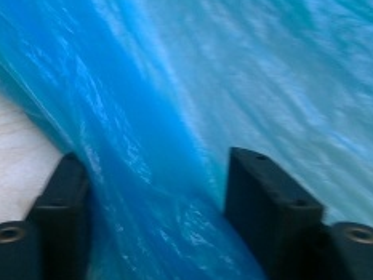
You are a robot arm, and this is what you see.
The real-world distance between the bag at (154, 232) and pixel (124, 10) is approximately 8 cm.
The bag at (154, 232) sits 9 cm from the camera.
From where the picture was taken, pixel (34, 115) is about 11 cm away.
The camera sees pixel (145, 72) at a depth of 11 cm.
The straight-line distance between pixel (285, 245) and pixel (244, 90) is 6 cm.
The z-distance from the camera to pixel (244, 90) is 12 cm.
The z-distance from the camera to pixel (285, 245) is 8 cm.
